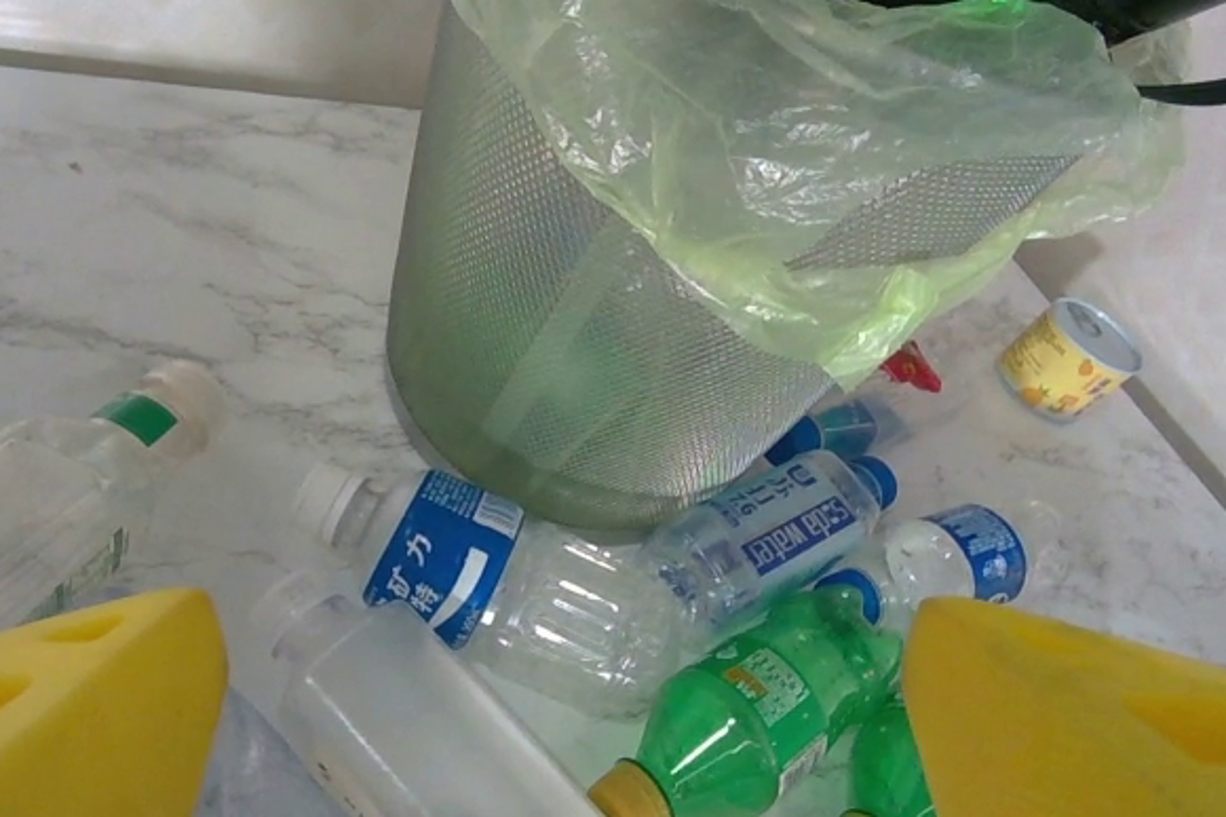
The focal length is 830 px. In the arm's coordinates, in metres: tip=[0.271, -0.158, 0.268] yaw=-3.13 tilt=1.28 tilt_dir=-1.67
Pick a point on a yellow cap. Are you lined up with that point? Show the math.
Yellow cap: at (631, 805)
Spot straight below the gripper: below the image
Error right in the image ≈ 0.102 m
Error up in the image ≈ 0.045 m
Image right, in the arm's axes = (cos(yaw), sin(yaw)) = (cos(-3.13), sin(-3.13)) = (-1.000, -0.012)
Image up, in the arm's axes = (-sin(yaw), cos(yaw)) = (0.012, -1.000)
Move = error right × image right + error up × image up = 0.102 × (-1.000, -0.012) + 0.045 × (0.012, -1.000) = (-0.101, -0.046) m
New position = tip + move = (0.271, -0.158) + (-0.101, -0.046) = (0.170, -0.204) m
Length of the move = √((-0.101)² + (-0.046)²) = 0.111 m
Lined up (within 0.02 m)? 0.111 ≥ 0.02, so no
